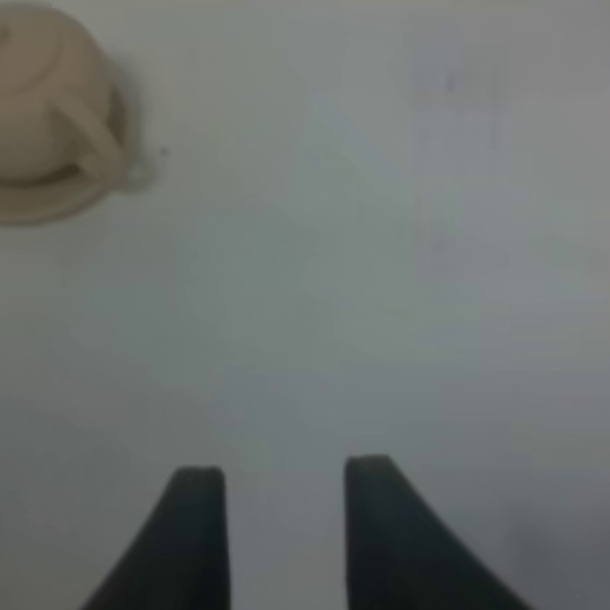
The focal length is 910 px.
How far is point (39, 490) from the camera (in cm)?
37.6
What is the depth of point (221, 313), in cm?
41.6
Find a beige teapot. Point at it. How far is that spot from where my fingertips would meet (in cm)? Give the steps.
Where the fingertips would meet: pixel (266, 500), depth ≈ 12.0 cm
Beige teapot: pixel (15, 144), depth ≈ 40.9 cm
Forward = object depth - fingertip depth = 40.9 - 12.0 = 28.9 cm
Right of the fingertips ≈ -10.6 cm
Down from the fingertips ≈ -8.7 cm
Total distance = √(forward² + right² + down²) = √(28.9² + (-10.6)² + (-8.7)²) = 32.0 cm
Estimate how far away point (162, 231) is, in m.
0.444
